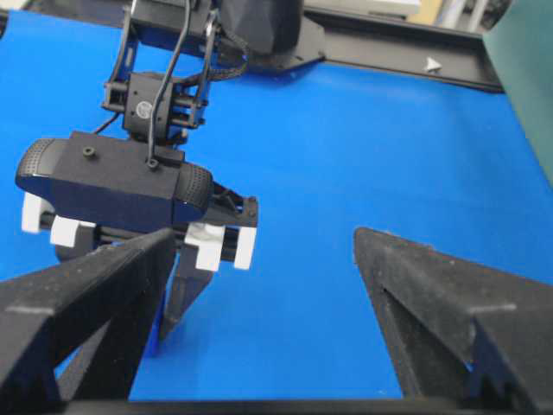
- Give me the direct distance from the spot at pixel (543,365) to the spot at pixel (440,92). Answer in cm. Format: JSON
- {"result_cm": 69.0}
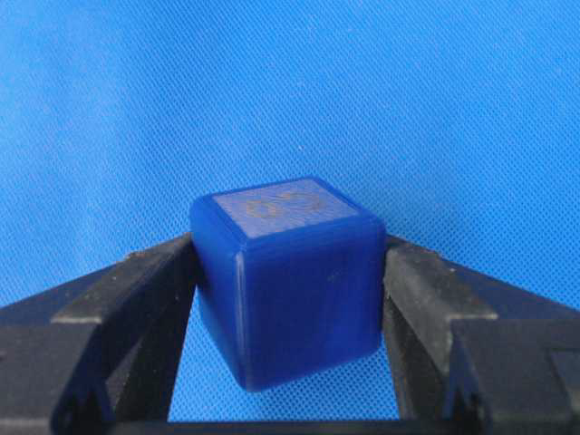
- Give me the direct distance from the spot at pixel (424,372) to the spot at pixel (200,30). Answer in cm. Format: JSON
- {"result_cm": 14.5}
